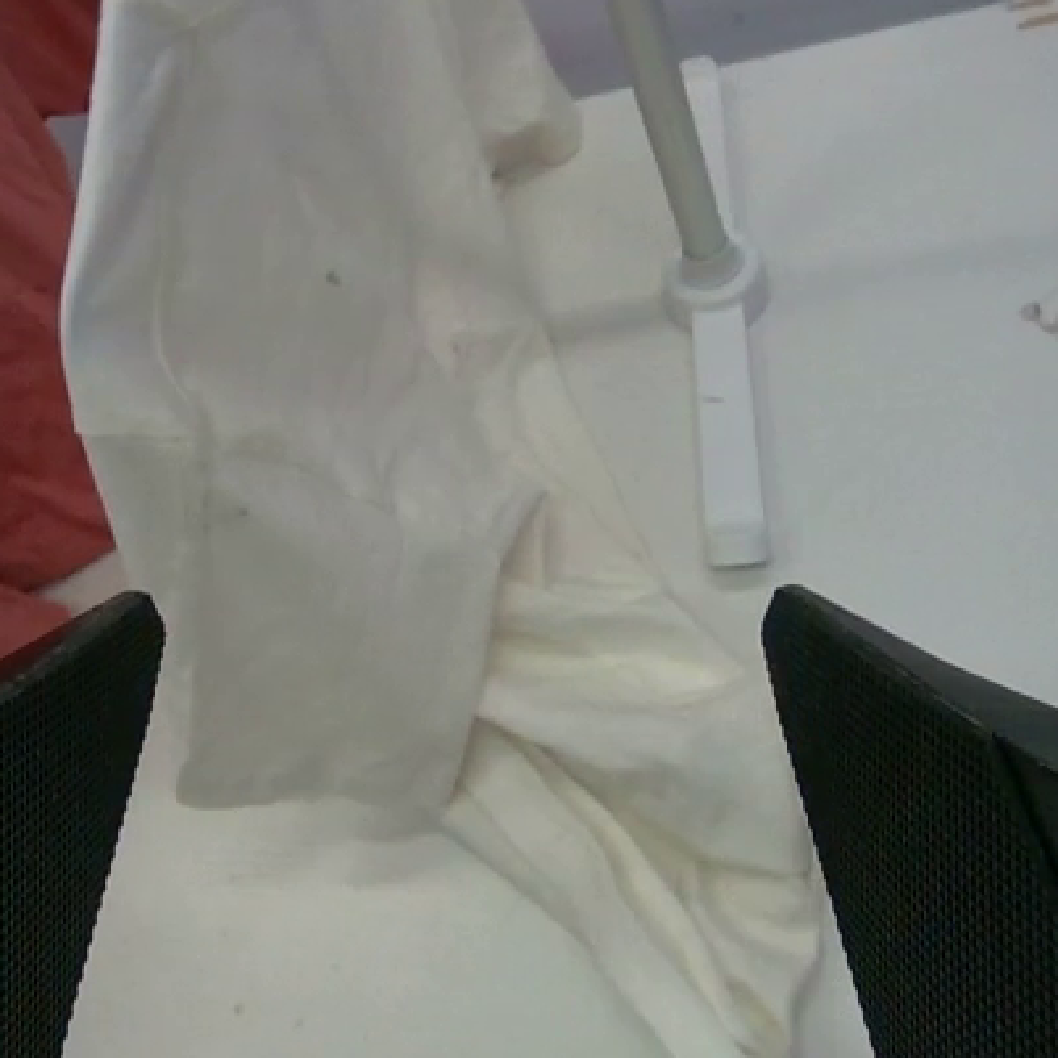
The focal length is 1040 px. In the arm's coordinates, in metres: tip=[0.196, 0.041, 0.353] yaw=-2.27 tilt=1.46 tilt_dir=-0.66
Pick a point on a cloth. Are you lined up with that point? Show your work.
Cloth: pixel (372, 519)
Where the gripper would land, going straight down: (735, 941)
Error right in the image ≈ -0.113 m
Error up in the image ≈ 0.148 m
Image right, in the arm's axes = (cos(yaw), sin(yaw)) = (cos(-2.27), sin(-2.27)) = (-0.644, -0.765)
Image up, in the arm's axes = (-sin(yaw), cos(yaw)) = (0.765, -0.644)
Move = error right × image right + error up × image up = -0.113 × (-0.644, -0.765) + 0.148 × (0.765, -0.644) = (0.186, -0.009) m
Goal = tip + move = (0.196, 0.041) + (0.186, -0.009) = (0.382, 0.032) m
Distance to move = √(0.186² + (-0.009)²) = 0.186 m
Lined up (within 0.02 m)? 0.186 ≥ 0.02, so no
